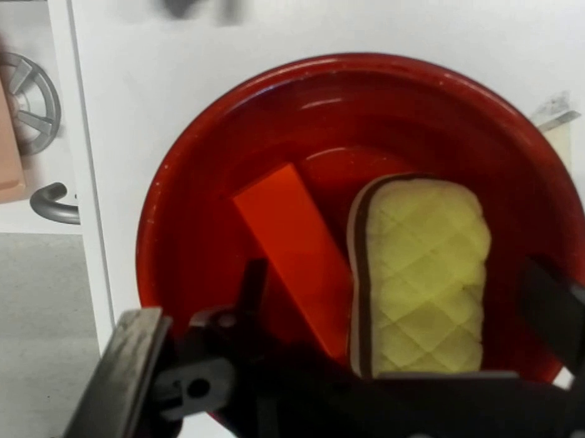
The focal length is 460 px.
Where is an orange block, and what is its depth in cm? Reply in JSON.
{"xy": [277, 207], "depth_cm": 19.0}
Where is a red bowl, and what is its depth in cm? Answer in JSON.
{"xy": [366, 116], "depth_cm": 18.3}
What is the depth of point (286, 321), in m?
0.206
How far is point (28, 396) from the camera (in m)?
1.312
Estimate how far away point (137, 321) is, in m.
0.110
